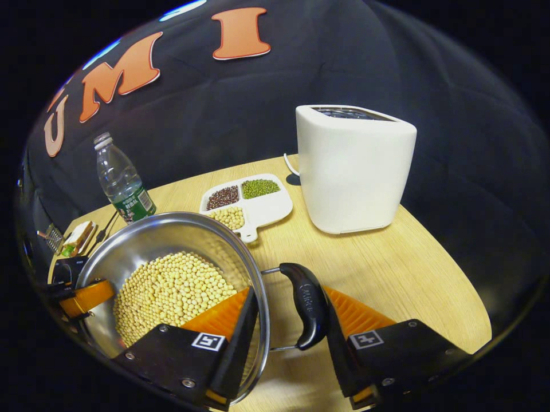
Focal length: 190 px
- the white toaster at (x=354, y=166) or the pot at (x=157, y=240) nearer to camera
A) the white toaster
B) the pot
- A
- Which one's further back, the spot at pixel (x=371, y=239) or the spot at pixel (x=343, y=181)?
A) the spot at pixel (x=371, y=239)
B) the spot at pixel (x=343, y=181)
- A
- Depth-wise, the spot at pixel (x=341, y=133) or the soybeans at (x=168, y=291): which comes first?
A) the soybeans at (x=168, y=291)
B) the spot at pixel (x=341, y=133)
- B
